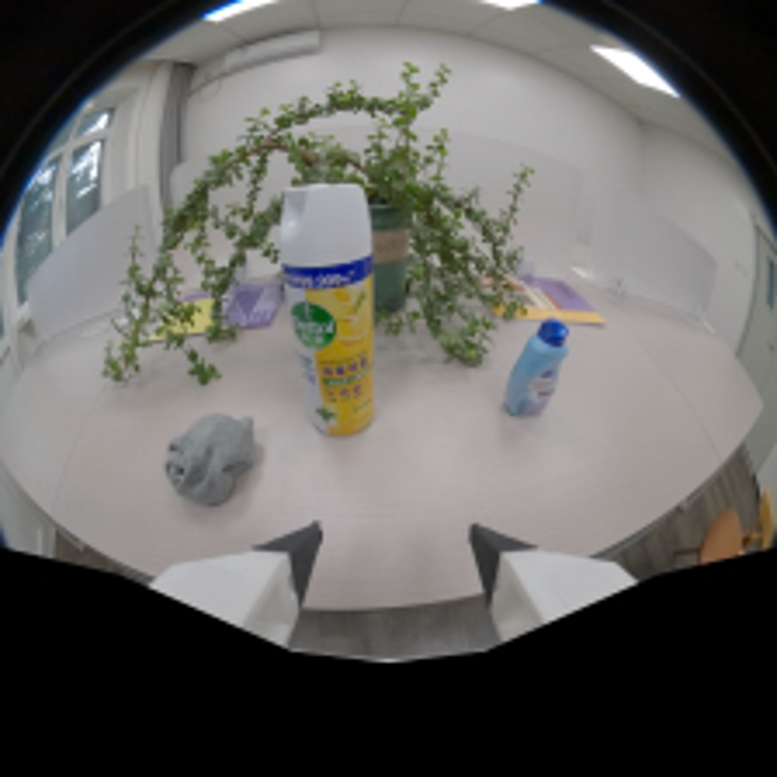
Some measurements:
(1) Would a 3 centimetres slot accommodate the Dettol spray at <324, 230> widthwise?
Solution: no
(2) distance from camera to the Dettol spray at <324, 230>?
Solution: 15.9 centimetres
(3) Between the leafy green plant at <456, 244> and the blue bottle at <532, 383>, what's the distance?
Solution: 24.7 centimetres
